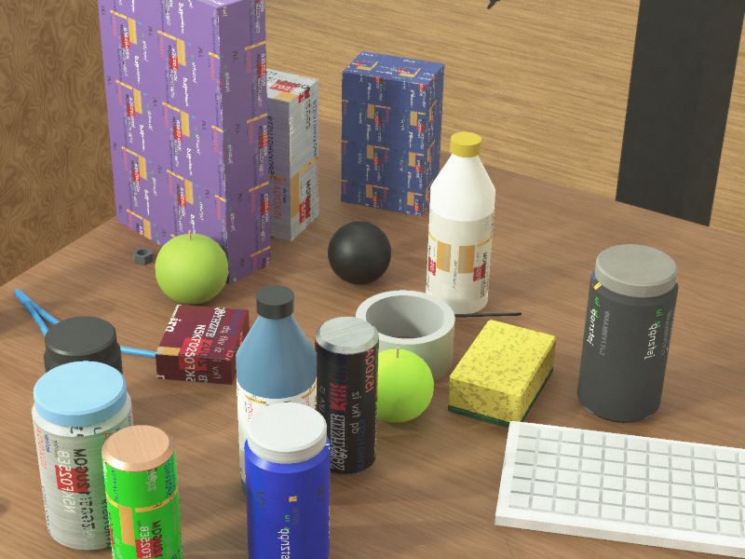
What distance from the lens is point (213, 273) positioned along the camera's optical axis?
1395 millimetres

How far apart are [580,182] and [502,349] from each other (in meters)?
2.415

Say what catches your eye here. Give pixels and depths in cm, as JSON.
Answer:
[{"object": "ball", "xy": [359, 252], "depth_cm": 142.4}, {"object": "bottle", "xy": [461, 228], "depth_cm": 136.8}]

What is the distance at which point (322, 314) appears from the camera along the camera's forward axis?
1417 mm

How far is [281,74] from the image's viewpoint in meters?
1.512

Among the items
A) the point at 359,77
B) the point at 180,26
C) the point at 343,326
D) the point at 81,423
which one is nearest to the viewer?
the point at 81,423

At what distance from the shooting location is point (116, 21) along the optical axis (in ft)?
4.684

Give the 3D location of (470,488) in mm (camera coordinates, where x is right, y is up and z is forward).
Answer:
(84, -178, 1188)

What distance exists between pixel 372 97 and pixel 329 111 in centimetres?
247.7

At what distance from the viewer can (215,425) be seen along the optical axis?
49.45 inches

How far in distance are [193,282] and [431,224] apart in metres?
0.245

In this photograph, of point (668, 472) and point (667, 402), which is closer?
point (668, 472)

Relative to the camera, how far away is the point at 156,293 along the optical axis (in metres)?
1.445

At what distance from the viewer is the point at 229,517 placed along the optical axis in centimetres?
115.0

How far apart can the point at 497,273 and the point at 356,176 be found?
21.8cm

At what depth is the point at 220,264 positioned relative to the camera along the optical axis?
1402 millimetres

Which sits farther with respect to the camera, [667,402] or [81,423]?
[667,402]

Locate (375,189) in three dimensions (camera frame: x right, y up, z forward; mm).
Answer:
(4, 103, 1599)
